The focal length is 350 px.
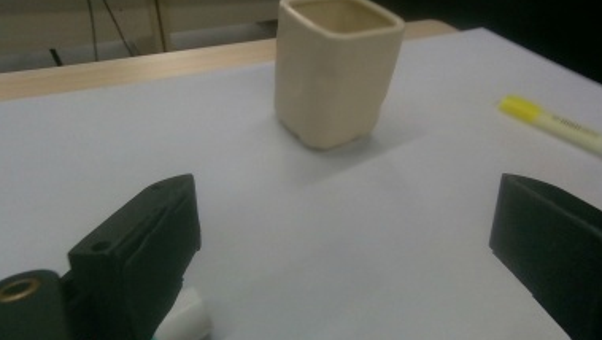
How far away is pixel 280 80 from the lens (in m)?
0.29

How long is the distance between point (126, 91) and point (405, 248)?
0.30m

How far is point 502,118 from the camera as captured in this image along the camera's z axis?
385 mm

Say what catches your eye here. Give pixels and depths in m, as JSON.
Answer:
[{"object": "beige cup", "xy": [339, 65], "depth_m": 0.246}, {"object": "glue stick", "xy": [181, 329], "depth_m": 0.176}]

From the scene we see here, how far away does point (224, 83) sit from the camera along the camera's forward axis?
37.4 centimetres

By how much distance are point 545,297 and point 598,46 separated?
880mm

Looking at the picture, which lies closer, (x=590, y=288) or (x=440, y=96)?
(x=590, y=288)

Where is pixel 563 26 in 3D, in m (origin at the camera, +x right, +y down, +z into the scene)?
(0.586, -0.321, 0.748)

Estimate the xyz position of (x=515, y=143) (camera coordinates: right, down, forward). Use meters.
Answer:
(0.223, -0.027, 0.351)

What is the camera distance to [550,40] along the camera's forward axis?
780mm

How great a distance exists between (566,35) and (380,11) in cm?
72.3

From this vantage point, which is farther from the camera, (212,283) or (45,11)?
(45,11)

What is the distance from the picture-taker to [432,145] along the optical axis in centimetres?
33.5

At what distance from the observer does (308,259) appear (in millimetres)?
228

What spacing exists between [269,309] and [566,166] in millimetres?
322

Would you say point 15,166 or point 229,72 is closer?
point 15,166

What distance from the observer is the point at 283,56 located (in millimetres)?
279

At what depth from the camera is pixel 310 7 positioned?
28.5cm
